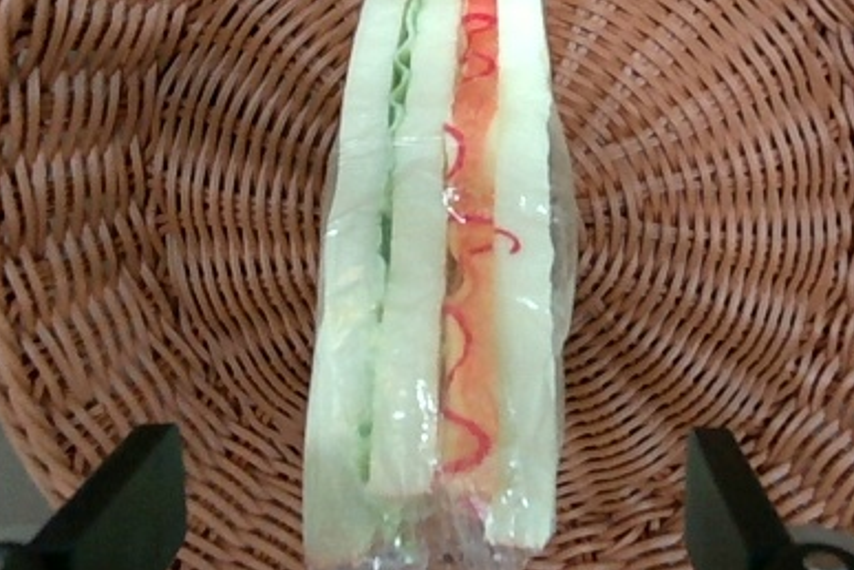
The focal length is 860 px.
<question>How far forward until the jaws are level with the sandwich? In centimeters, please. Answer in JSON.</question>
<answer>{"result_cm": 1.7}</answer>
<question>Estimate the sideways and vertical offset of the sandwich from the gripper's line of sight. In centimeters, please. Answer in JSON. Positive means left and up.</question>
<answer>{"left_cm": 0.1, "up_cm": 2.5}</answer>
